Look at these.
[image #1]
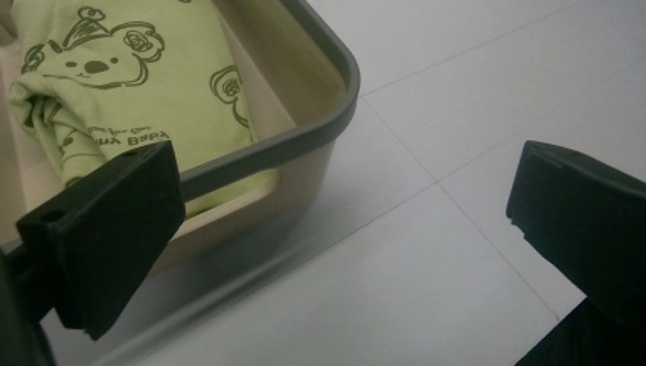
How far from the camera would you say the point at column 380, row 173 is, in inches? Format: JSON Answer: {"answer_in": 9.1}
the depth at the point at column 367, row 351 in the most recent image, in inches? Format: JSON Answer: {"answer_in": 6.8}
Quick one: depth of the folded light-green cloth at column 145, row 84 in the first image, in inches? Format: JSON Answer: {"answer_in": 8.4}
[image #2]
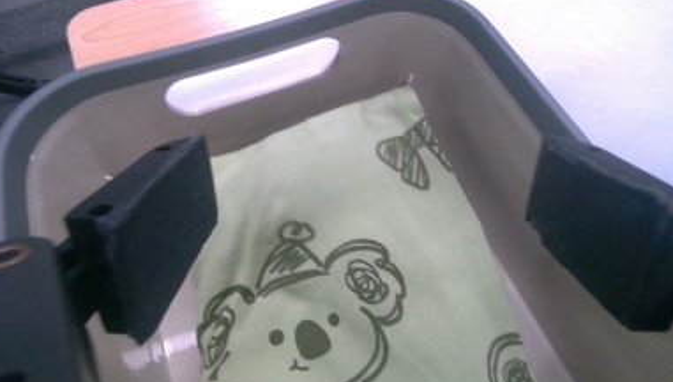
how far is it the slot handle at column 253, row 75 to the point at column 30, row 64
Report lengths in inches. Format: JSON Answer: {"answer_in": 50.0}
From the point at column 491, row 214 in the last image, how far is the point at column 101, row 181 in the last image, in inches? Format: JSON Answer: {"answer_in": 7.4}
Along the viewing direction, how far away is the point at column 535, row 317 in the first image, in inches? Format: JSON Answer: {"answer_in": 7.5}
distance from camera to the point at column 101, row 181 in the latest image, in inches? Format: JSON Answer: {"answer_in": 6.8}
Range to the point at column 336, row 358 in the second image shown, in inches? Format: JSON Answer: {"answer_in": 6.0}
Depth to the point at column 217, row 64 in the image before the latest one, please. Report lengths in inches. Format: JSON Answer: {"answer_in": 9.0}
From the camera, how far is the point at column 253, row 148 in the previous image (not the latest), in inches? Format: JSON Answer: {"answer_in": 5.0}
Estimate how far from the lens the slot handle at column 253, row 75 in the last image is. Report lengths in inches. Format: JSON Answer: {"answer_in": 8.1}
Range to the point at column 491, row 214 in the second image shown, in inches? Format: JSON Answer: {"answer_in": 7.7}
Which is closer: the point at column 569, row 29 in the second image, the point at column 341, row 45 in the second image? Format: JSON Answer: {"answer": "point at column 341, row 45 in the second image"}
